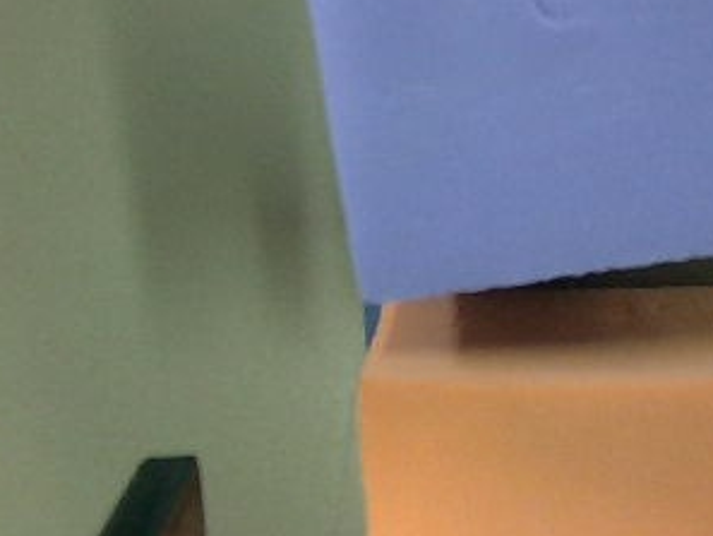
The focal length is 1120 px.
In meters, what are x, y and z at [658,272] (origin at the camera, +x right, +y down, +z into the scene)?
(0.055, 0.001, 0.200)

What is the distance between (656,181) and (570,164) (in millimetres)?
11

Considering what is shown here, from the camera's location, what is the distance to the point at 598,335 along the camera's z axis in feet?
0.538

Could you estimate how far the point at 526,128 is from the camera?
138mm

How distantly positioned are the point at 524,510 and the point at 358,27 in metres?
0.066

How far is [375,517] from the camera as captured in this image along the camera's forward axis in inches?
5.92

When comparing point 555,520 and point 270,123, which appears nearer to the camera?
point 555,520

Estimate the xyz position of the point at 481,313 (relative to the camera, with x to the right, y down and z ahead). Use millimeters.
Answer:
(20, 7, 178)

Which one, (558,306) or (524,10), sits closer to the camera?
(524,10)

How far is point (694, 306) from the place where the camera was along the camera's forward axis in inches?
7.13

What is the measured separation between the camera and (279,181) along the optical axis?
0.681 feet

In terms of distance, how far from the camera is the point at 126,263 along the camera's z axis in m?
0.214

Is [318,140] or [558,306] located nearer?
[558,306]

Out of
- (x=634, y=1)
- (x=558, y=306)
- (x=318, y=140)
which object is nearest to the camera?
(x=634, y=1)

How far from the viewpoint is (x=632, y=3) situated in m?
0.133

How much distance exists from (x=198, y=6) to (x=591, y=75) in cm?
9.2

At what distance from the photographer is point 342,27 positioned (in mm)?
138

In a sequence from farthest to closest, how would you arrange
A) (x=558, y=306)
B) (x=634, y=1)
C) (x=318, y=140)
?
1. (x=318, y=140)
2. (x=558, y=306)
3. (x=634, y=1)

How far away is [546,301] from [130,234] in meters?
0.079

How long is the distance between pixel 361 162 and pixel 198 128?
0.074 meters

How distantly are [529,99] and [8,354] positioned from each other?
4.96 inches

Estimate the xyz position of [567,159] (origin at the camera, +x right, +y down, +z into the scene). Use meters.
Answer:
(0.026, -0.013, 0.138)

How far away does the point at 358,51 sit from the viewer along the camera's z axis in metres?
0.139
